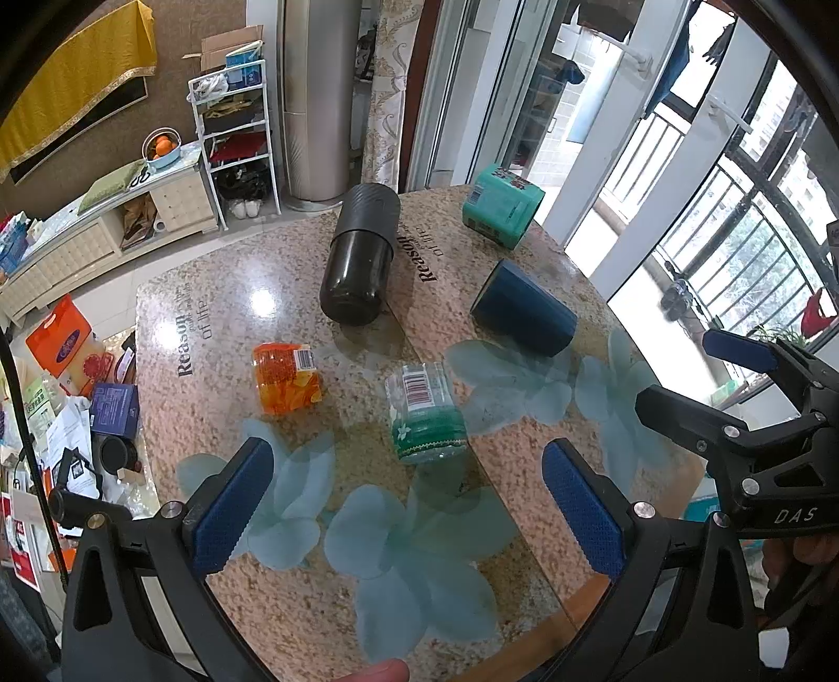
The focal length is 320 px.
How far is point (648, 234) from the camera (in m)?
0.574
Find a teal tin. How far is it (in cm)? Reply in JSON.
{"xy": [502, 204], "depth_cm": 39.1}
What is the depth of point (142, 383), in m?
0.278
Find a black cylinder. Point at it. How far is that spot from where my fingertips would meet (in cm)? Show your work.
Where the fingertips would meet: pixel (412, 432), depth: about 13.1 cm
Black cylinder: pixel (362, 247), depth: about 32.3 cm
Forward = object depth - fingertip depth = 32.3 - 13.1 = 19.2 cm
Right of the fingertips: about -5.3 cm
Down from the fingertips: about -14.1 cm
Total distance = sqrt(forward^2 + right^2 + down^2) = sqrt(19.2^2 + (-5.3)^2 + (-14.1)^2) = 24.4 cm
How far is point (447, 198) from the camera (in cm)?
50.0
